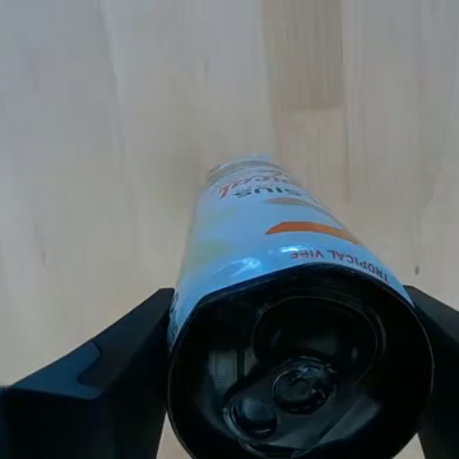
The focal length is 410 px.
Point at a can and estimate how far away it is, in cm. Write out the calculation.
Position in the image: (301, 369)
Opposite edges: (172, 307), (413, 305)
Size in pixels = √((413 − 172)² + (307 − 305)²) = 241 px
Real size ≈ 5.0 cm
Distance = focal length × real size ÷ size in pixels = 410 × 5.0 ÷ 241 = 8.5 cm
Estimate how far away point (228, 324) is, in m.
0.08
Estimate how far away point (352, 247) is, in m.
0.09
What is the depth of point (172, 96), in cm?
25.5
